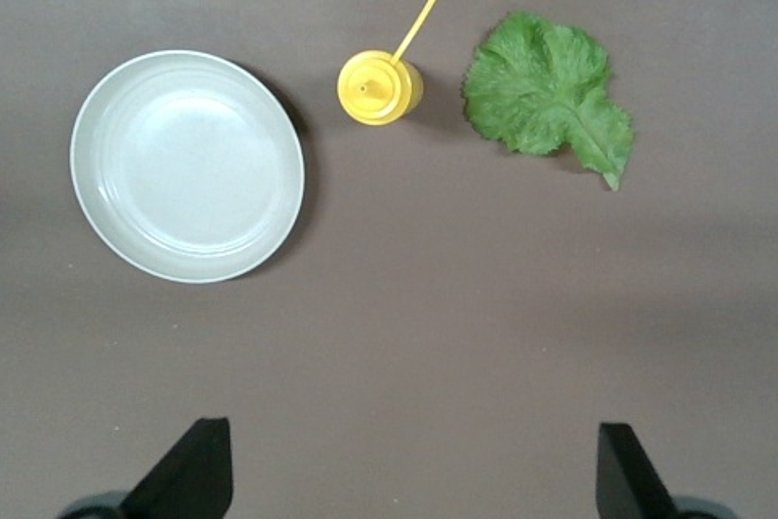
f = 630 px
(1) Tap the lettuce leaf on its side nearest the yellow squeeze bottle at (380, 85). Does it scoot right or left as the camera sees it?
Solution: right
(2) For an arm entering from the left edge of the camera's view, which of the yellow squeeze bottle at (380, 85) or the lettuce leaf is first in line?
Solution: the yellow squeeze bottle
